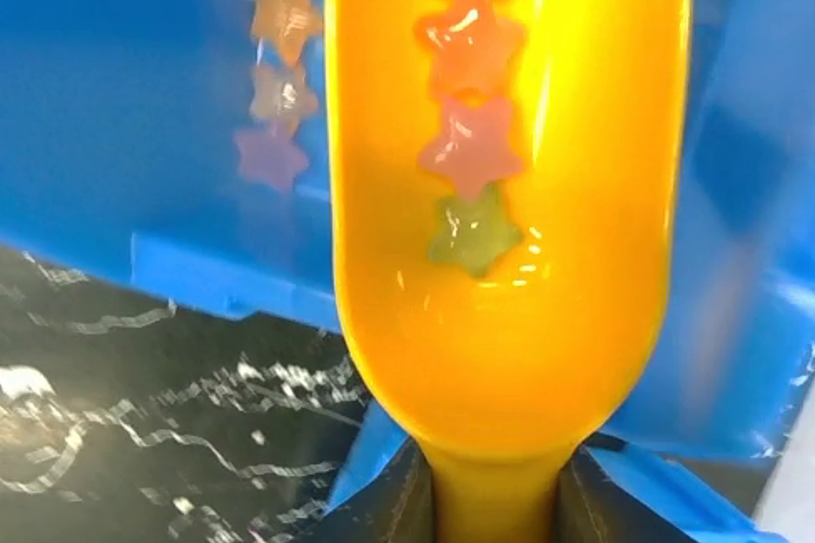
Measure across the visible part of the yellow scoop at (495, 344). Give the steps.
True span ≈ 5.6 cm
Endpoints: (348, 344), (653, 344)
Span in the image = 653 - 348 = 305 px
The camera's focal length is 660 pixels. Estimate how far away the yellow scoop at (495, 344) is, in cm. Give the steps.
Depth = focal length * true span / span in the image = 660 * 5.6 / 305 = 12.1 cm
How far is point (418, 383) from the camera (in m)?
0.119
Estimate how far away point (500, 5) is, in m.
0.112
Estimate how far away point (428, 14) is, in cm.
11.2
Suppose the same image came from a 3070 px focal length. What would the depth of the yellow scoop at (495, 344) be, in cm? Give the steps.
Depth = focal length * true span / span in the image = 3070 * 5.6 / 305 = 56.4 cm
